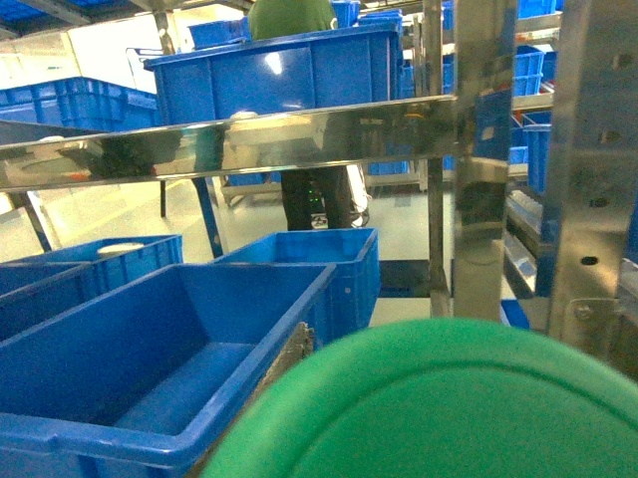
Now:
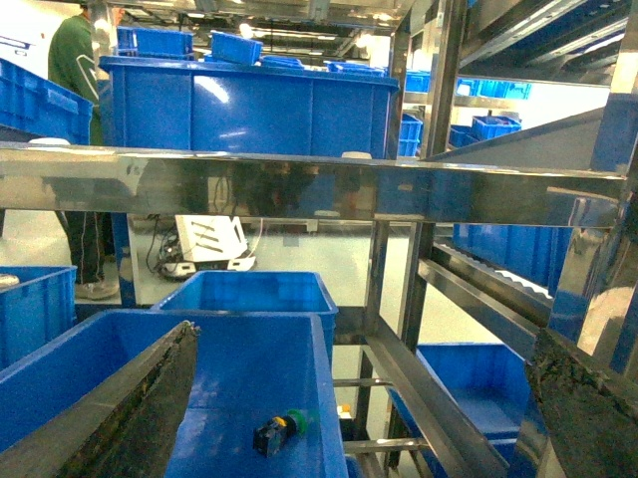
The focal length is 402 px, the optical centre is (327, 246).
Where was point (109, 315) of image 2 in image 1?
[173, 267]
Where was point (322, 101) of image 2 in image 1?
[322, 59]
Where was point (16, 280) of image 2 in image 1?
[141, 246]
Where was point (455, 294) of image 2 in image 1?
hidden
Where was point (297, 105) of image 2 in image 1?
[299, 68]
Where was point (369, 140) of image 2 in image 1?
[370, 88]
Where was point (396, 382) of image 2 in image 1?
hidden
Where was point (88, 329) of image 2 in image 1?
[152, 278]
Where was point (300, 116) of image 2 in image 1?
[303, 78]
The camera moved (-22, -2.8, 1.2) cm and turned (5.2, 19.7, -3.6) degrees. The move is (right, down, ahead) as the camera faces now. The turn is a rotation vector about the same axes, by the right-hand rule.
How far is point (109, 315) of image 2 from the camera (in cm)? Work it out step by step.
Same point in image 1: (173, 267)
Lens distortion: small
With the camera's turn undone = (173, 267) rotated by (-5.2, -19.7, 3.6) degrees = (-24, 296)
Shift in x = -24 - 109 = -133 px
Pixels from centre = -24 - 327 = -351 px
Depth = (focal length · move right - pixels from centre · move ahead) / shift = (402 · (-22) - (-351) · 1.2) / (-133) = (-8844 - (-421.2)) / (-133) = -8422.8 / (-133) = 63.3 cm
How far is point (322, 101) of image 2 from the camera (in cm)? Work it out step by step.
Same point in image 1: (322, 59)
Lens distortion: small
With the camera's turn undone = (322, 59) rotated by (-5.2, -19.7, 3.6) degrees = (192, 88)
Shift in x = 192 - 322 = -130 px
Pixels from centre = 192 - 327 = -135 px
Depth = (focal length · move right - pixels from centre · move ahead) / shift = (402 · (-22) - (-135) · 1.2) / (-130) = (-8844 - (-162)) / (-130) = -8682 / (-130) = 66.8 cm
